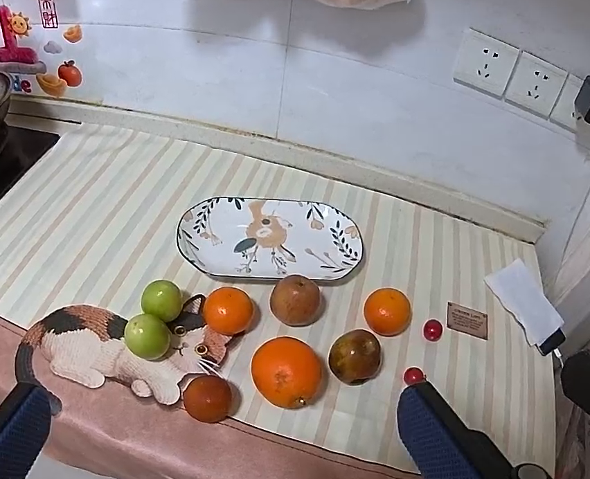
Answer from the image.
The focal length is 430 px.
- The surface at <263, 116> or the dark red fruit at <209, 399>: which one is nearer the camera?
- The closer one is the dark red fruit at <209, 399>.
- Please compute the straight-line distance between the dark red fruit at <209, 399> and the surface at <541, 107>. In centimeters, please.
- roughly 64.8 cm
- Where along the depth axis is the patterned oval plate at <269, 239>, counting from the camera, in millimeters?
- Approximately 649 mm.
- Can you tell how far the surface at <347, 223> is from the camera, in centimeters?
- I'd say 67.5 cm.
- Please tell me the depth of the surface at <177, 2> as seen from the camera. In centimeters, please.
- 60.5 cm.
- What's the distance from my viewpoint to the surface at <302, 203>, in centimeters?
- Depth: 68.7 cm.
